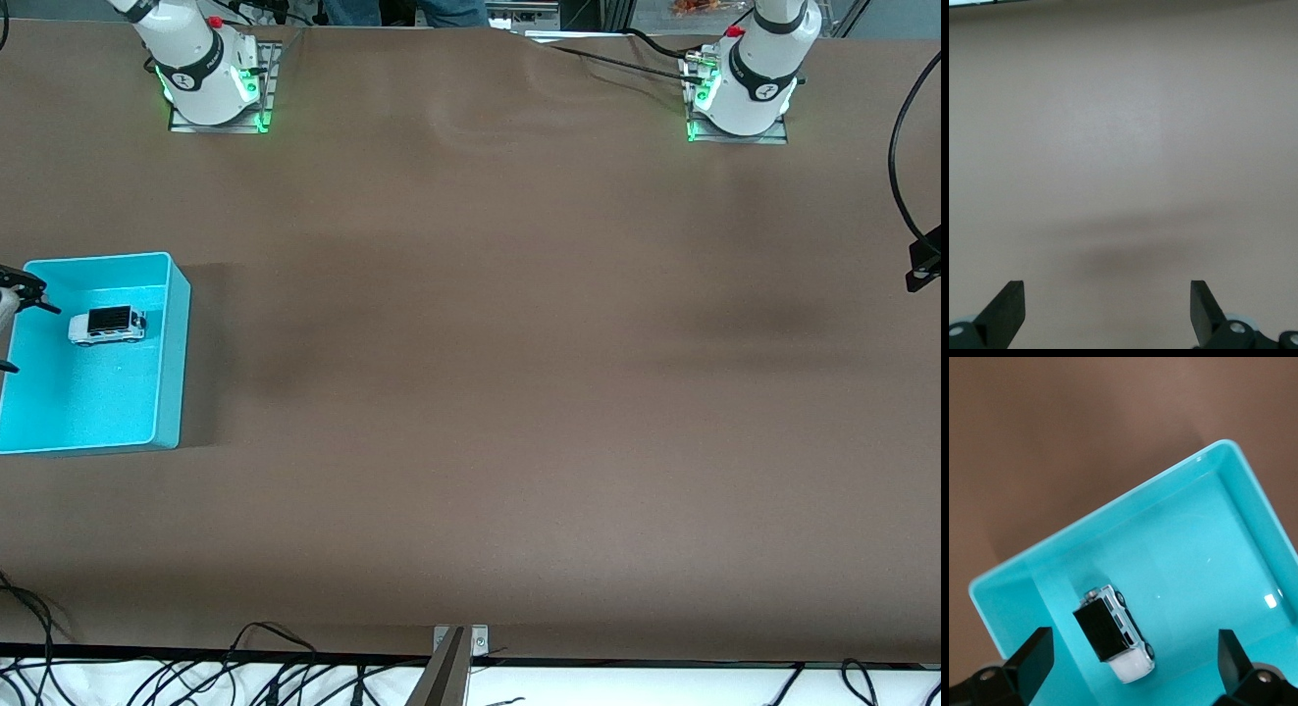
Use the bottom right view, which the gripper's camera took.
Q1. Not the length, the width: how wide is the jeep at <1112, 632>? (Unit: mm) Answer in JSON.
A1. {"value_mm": 55}

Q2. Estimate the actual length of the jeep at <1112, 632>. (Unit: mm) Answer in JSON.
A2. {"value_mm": 113}

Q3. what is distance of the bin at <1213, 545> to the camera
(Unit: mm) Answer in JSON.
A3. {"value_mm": 332}

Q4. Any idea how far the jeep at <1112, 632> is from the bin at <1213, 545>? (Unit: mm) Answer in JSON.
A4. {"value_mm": 151}

